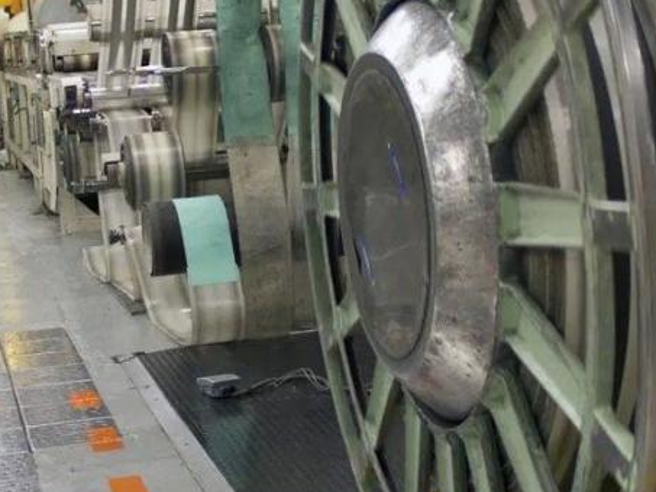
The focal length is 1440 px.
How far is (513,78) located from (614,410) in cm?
56

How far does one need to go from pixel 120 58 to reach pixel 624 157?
22.9 feet

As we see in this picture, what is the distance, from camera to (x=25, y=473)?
4.78 meters

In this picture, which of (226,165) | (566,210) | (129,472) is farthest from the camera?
(226,165)

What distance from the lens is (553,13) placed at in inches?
82.8

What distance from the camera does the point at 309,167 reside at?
11.3ft

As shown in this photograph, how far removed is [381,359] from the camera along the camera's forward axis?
2942 millimetres

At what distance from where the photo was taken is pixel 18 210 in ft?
39.4

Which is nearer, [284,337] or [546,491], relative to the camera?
[546,491]

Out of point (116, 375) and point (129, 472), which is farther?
point (116, 375)

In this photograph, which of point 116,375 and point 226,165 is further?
point 226,165

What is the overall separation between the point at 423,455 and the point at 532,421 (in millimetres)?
531

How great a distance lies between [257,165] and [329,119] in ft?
9.47

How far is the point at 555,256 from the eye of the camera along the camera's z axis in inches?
94.5

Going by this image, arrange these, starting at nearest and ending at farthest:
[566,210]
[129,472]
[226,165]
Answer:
1. [566,210]
2. [129,472]
3. [226,165]

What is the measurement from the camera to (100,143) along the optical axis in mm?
8088

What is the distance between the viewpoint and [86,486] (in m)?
4.62

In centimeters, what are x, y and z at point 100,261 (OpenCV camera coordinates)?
(-132, 8, 841)

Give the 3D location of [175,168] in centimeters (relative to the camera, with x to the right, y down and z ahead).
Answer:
(-73, -38, 692)

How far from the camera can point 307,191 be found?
342 centimetres

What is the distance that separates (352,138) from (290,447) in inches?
83.4

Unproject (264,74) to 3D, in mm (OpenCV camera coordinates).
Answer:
(-286, -769, 6396)

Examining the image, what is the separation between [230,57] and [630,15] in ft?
14.8
